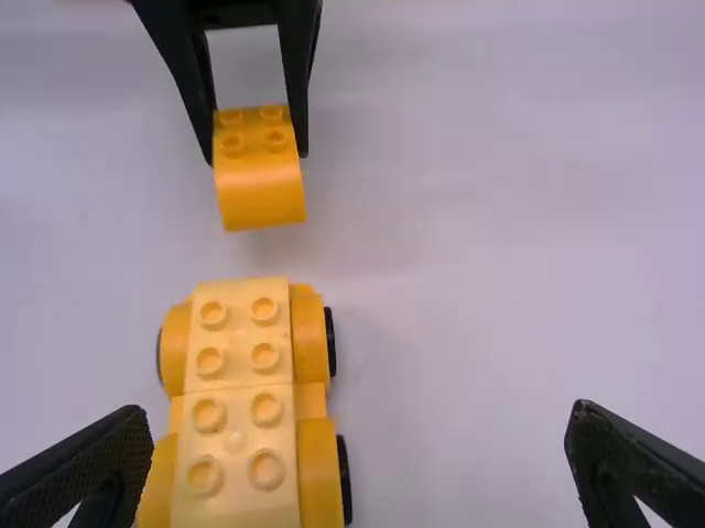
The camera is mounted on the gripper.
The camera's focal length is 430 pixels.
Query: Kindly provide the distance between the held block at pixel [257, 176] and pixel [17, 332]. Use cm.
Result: 11.9 centimeters
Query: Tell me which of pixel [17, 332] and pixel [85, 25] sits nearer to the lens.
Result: pixel [17, 332]
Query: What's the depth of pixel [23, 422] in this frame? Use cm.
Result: 15.5 centimeters
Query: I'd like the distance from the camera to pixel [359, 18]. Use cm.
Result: 33.9 centimeters
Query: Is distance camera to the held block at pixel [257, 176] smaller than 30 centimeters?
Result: yes
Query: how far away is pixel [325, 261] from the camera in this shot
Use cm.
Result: 20.2 centimeters
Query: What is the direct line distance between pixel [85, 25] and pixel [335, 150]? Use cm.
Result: 23.1 centimeters
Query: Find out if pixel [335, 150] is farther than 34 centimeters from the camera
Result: no
